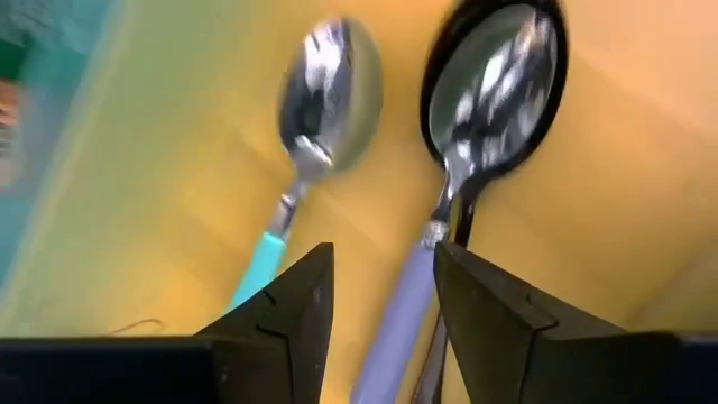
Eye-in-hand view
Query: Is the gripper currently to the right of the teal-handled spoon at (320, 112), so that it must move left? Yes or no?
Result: Yes
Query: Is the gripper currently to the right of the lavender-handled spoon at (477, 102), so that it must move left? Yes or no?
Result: No
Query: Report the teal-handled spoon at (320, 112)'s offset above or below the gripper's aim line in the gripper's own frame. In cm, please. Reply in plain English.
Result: In the end effector's frame, the teal-handled spoon at (320, 112)'s up/down displacement from the approach line is 4.0 centimeters up.
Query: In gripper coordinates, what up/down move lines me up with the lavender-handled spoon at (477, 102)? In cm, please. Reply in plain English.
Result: In the end effector's frame, the vertical correction needed to align with the lavender-handled spoon at (477, 102) is 4.4 centimeters up.
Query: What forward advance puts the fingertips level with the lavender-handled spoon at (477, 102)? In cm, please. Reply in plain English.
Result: Along the tool axis, the lavender-handled spoon at (477, 102) sits beyond the tool tip by 2.6 centimeters.
